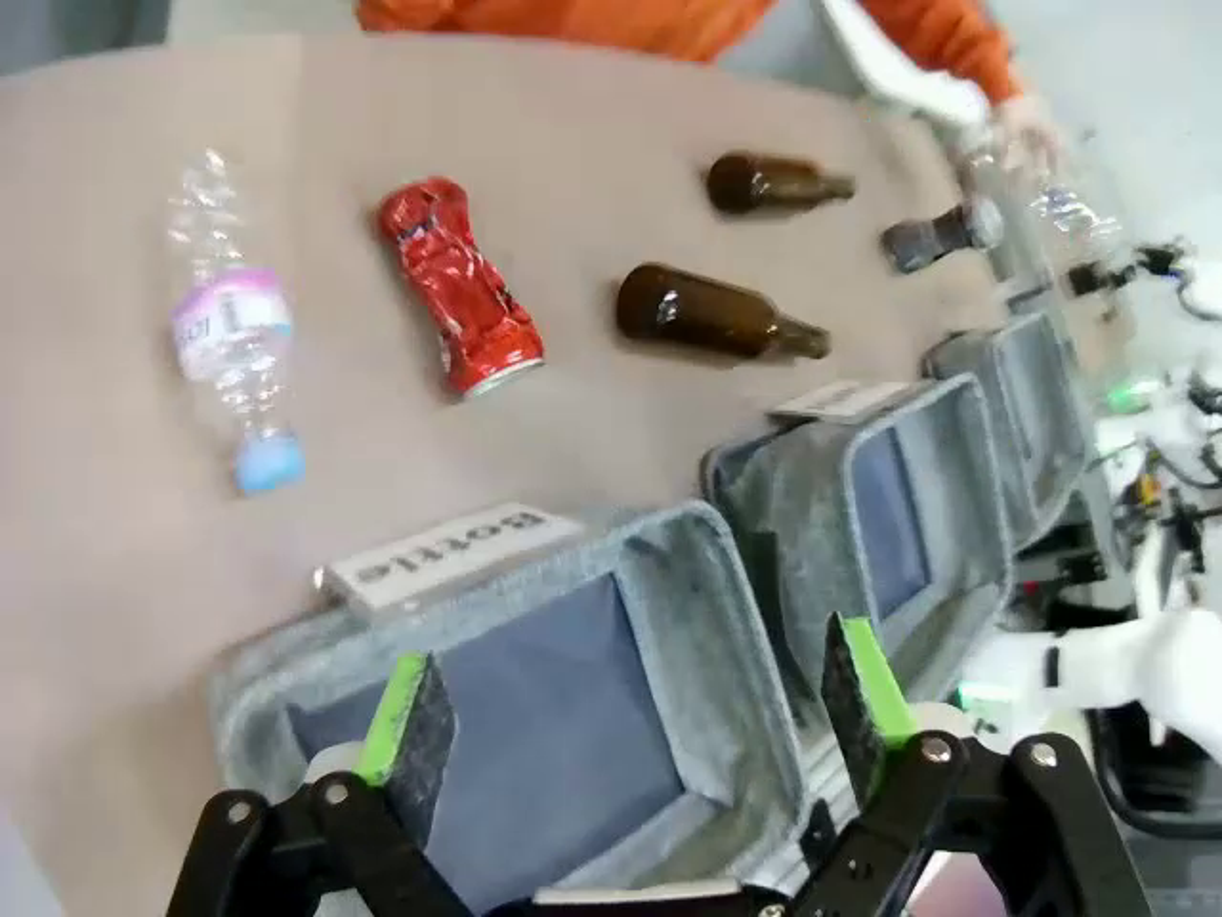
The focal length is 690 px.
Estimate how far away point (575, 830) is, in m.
0.371
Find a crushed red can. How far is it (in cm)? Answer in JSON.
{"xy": [489, 339], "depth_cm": 35.7}
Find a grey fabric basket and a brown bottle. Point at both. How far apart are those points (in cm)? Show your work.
Grey fabric basket: pixel (673, 562), depth: about 41.7 cm
Brown bottle: pixel (663, 304), depth: about 42.9 cm
Difference across the image: about 16.1 cm
Depth difference = 42.9 - 41.7 = 1.2 cm
Distance = sqrt(difference across the image^2 + depth difference^2) = sqrt(16.1^2 + 1.2^2) = 16.1 cm
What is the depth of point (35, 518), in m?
0.242
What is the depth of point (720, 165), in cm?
53.3
